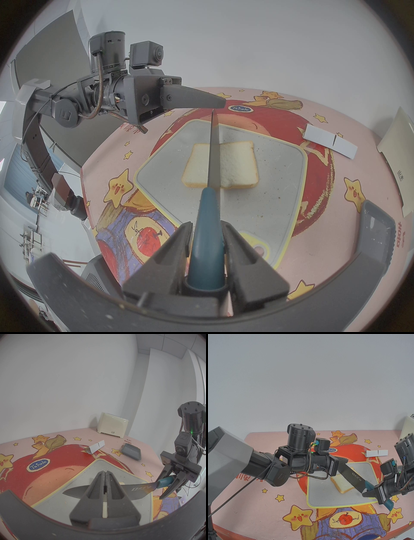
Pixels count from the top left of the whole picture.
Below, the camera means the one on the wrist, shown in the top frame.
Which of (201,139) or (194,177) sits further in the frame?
(201,139)

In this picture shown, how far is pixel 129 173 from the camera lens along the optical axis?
206mm

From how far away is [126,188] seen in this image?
184 millimetres

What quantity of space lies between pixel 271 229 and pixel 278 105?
0.974 ft

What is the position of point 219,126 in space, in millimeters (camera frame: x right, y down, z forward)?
(28, -83, 228)

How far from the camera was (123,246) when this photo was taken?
0.12m

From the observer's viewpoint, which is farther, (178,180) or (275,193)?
(178,180)

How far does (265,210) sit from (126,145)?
362 millimetres

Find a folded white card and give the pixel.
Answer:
(330, 140)

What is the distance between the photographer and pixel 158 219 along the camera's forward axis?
0.457 ft

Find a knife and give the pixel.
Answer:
(213, 151)

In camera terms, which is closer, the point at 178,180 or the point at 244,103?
the point at 178,180

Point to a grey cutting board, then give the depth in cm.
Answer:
[276,194], 12.4 cm

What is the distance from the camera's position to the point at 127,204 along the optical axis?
16.4 centimetres

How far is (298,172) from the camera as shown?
13.2 centimetres

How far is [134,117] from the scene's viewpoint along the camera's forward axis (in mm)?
95

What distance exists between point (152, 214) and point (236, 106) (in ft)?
1.01

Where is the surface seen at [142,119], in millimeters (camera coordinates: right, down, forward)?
(-68, -48, 104)

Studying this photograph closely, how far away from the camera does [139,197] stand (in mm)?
166

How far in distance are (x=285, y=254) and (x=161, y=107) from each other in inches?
8.73
